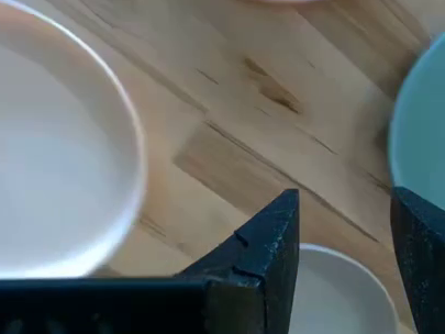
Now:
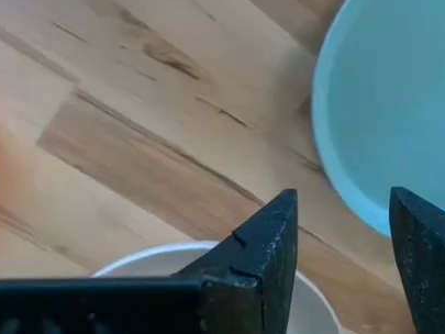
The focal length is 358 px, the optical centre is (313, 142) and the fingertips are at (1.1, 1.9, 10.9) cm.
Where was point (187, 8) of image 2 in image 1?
[296, 59]
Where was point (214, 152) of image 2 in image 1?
[306, 171]
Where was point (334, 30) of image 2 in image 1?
[409, 81]
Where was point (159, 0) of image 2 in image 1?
[276, 53]
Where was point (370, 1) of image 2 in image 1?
[436, 58]
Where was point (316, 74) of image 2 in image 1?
[393, 114]
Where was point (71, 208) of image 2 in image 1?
[193, 213]
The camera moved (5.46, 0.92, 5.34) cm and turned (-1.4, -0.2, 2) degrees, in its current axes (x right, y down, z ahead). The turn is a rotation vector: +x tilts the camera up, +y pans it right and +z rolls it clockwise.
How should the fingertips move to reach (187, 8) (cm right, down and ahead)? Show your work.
Match in image 1: (296, 59)
Lens distortion: small
With the camera's turn undone = (296, 59) rotated by (1.4, 0.2, -2) degrees = (294, 50)
Shift in x = 294 − 187 = 107 px
Pixels from centre = 294 − 313 = -19 px
Depth = (focal length × move right − pixels from centre × move ahead) ÷ shift = (358 × 5.46 − (-19) × 5.34) ÷ 107 = (1954.68 − (-101.46)) ÷ 107 = 2056.14 ÷ 107 = 19.2 cm
Right of the camera = (x − centre x) × depth ÷ focal length = (187 − 313) × 19.2 ÷ 358 = -6.8 cm
Down from the camera = (y − centre y) × depth ÷ focal length = (8 − 142) × 19.2 ÷ 358 = -7.2 cm
Offset = (right, down, depth) − fingertips = (-6.8, -7.2, 19.2) − (1.1, 1.9, 10.9) = (-7.9, -9.1, 8.3) cm
Is that point where the fingertips would close? no
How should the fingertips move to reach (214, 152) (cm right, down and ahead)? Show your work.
Match in image 1: (306, 171)
Lens distortion: small
With the camera's turn undone = (306, 171) rotated by (1.4, 0.2, -2) degrees = (308, 162)
Shift in x = 308 − 214 = 94 px
Pixels from centre = 308 − 313 = -5 px
Depth = (focal length × move right − pixels from centre × move ahead) ÷ shift = (358 × 5.46 − (-5) × 5.34) ÷ 94 = (1954.68 − (-26.7)) ÷ 94 = 1981.38 ÷ 94 = 21.1 cm
Right of the camera = (x − centre x) × depth ÷ focal length = (214 − 313) × 21.1 ÷ 358 = -5.8 cm
Down from the camera = (y − centre y) × depth ÷ focal length = (152 − 142) × 21.1 ÷ 358 = 0.6 cm
Offset = (right, down, depth) − fingertips = (-5.8, 0.6, 21.1) − (1.1, 1.9, 10.9) = (-6.9, -1.3, 10.2) cm
Is that point where the fingertips would close? no
